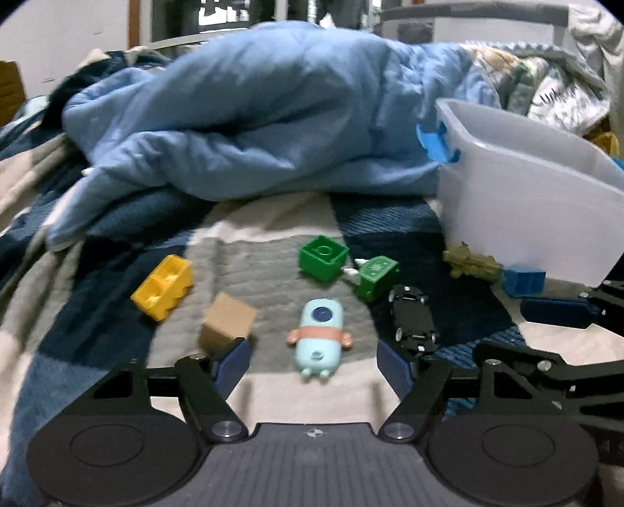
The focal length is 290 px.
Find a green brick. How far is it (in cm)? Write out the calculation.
Position in the image: (323, 257)
Opposite edges: (300, 248), (341, 268)
Size in the image = √((341 − 300)² + (268 − 248)²) = 46 px
Real size ≈ 3.7 cm
Depth = focal length × real size ÷ size in the image = 290 × 3.7 ÷ 46 = 23.3 cm
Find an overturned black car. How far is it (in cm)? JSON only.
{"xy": [414, 324], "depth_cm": 19.0}
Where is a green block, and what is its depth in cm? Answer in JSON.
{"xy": [375, 278], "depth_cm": 21.6}
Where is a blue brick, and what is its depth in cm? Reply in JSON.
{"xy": [523, 280], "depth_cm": 22.6}
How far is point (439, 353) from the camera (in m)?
0.190
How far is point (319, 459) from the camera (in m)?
0.052
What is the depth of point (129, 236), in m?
0.257
